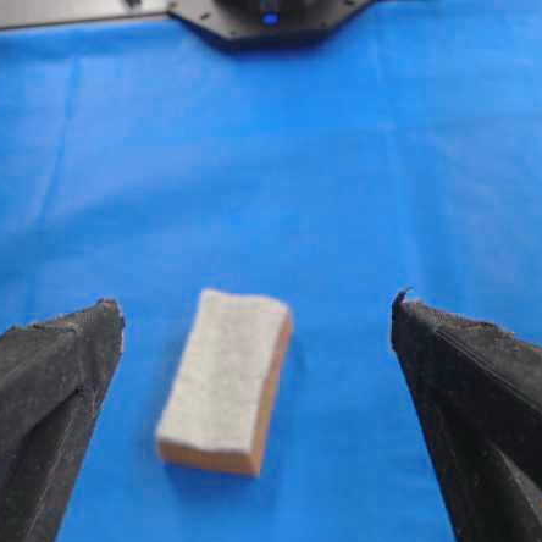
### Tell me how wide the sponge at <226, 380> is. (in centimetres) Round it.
6 centimetres

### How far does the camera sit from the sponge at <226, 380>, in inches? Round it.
18 inches

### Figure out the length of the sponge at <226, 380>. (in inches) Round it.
4 inches

